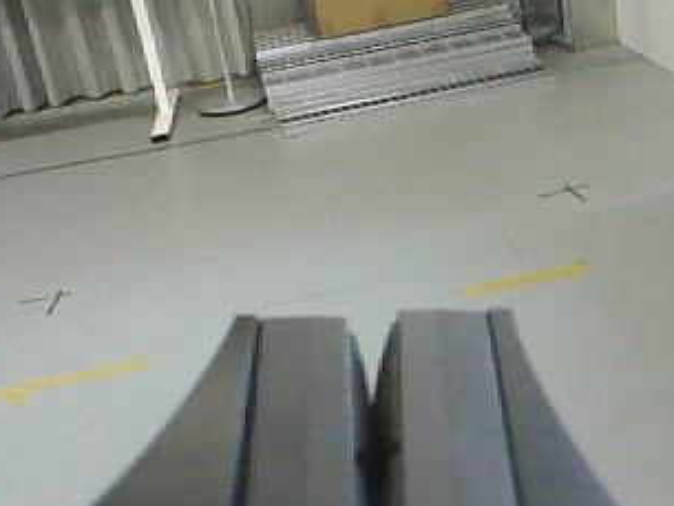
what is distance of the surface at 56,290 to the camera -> 276 centimeters
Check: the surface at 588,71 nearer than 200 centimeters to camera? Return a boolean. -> false
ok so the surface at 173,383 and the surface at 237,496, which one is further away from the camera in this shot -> the surface at 173,383
